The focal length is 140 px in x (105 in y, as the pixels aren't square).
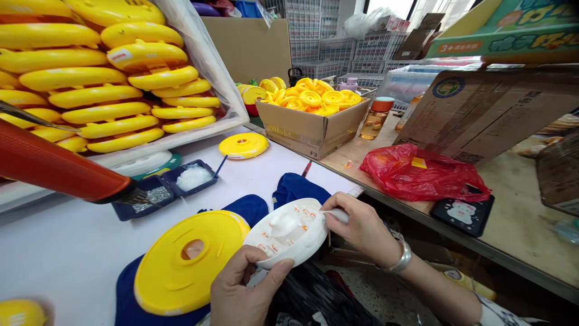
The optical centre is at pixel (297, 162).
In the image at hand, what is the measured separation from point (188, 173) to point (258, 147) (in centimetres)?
23.9

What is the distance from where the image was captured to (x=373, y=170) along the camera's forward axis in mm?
365

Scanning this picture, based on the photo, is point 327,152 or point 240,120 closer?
point 327,152

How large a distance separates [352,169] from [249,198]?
325mm

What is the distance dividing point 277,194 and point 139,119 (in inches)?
20.20

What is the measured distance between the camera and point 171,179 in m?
0.405

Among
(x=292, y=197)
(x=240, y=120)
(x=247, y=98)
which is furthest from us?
(x=247, y=98)

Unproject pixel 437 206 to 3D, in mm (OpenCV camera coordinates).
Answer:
(315, 132, 321)

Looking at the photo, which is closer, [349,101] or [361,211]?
[361,211]

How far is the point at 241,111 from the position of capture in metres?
0.557

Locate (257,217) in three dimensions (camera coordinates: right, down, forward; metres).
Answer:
(-0.095, 0.169, 0.329)

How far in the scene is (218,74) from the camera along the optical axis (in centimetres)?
46.6

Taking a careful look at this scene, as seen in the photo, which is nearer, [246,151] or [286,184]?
[286,184]

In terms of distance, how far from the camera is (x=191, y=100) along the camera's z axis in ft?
1.581

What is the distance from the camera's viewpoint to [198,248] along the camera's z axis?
0.844 ft

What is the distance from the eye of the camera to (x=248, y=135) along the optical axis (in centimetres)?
56.1

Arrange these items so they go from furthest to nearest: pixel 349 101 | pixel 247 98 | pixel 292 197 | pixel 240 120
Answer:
pixel 247 98
pixel 240 120
pixel 349 101
pixel 292 197

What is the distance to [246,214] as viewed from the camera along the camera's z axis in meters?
0.338

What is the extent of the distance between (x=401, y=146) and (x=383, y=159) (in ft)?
0.210

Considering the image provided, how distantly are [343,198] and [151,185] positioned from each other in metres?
0.528

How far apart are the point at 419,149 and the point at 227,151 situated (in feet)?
2.136

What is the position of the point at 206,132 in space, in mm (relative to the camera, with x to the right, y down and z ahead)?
(-320, -140, 496)

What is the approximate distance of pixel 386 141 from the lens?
58.9cm
